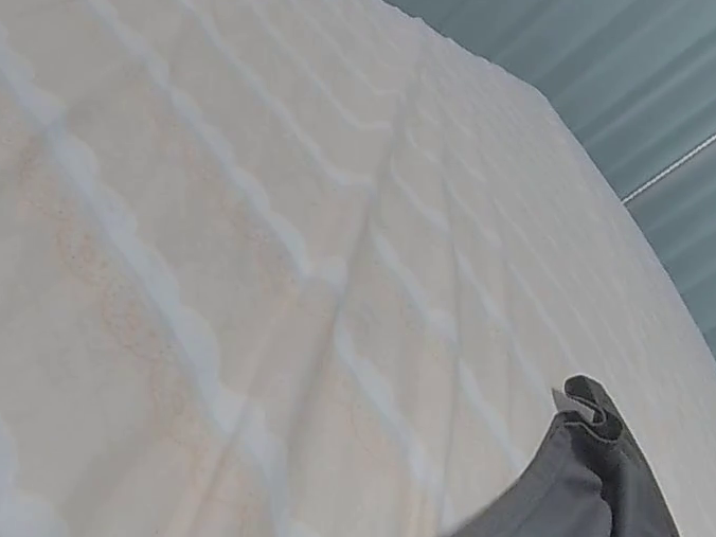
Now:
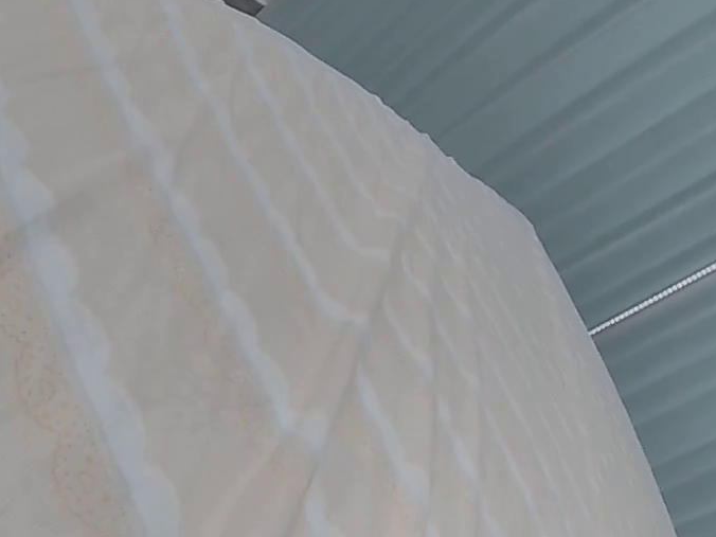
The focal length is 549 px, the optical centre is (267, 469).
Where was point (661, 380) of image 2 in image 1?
[698, 244]
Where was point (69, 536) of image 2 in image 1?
[124, 365]
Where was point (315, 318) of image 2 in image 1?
[322, 184]
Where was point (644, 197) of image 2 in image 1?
[656, 57]
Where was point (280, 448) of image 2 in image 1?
[304, 292]
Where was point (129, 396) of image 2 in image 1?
[160, 254]
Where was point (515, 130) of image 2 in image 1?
[513, 7]
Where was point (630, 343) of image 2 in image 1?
[663, 209]
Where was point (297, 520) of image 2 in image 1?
[328, 351]
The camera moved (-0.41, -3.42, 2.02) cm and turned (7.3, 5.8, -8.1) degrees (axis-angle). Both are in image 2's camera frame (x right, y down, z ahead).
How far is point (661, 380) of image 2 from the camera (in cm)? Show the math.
Same point in image 1: (698, 244)
Lens distortion: too large to triangulate
Depth by eye ≈ 128.2 cm
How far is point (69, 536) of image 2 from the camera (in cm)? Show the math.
Same point in image 1: (124, 365)
Lens distortion: too large to triangulate
Depth by eye ≈ 13.4 cm
